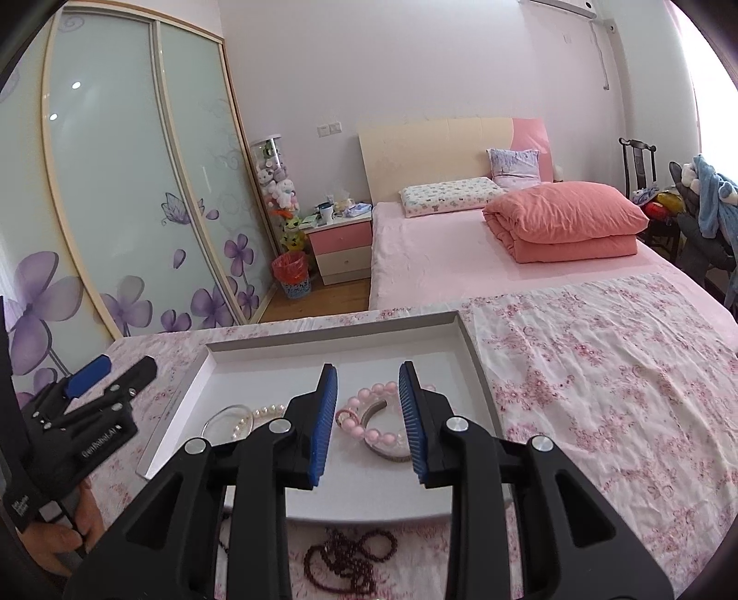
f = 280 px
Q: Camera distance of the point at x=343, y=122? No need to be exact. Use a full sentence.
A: The point at x=343, y=122 appears at a camera distance of 182 cm.
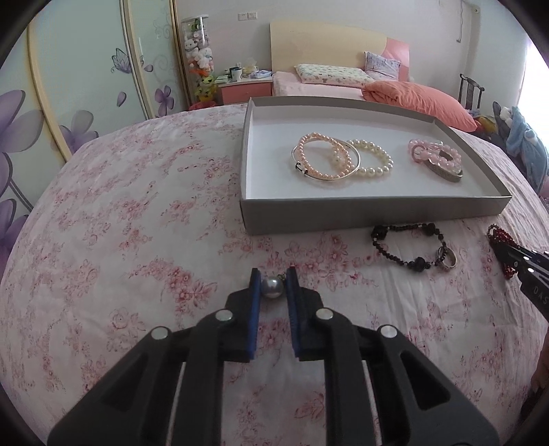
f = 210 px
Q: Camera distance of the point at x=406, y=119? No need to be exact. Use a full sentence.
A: The point at x=406, y=119 appears at a camera distance of 27 cm.
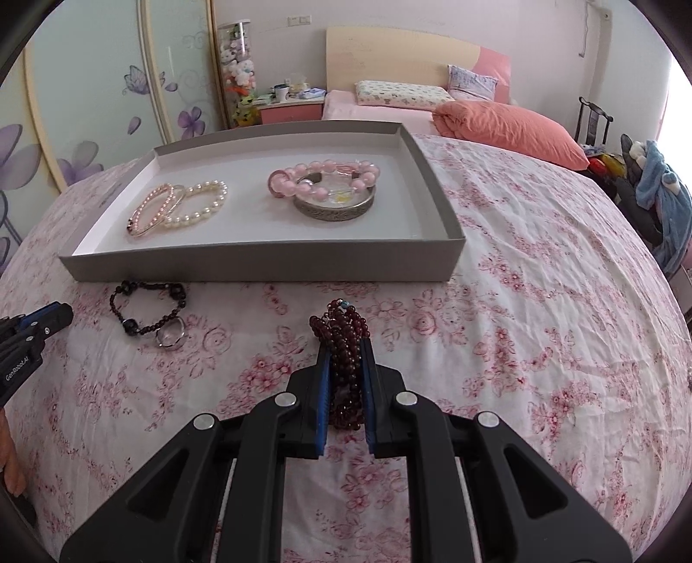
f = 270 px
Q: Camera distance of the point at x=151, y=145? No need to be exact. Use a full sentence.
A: The point at x=151, y=145 appears at a camera distance of 105 cm.
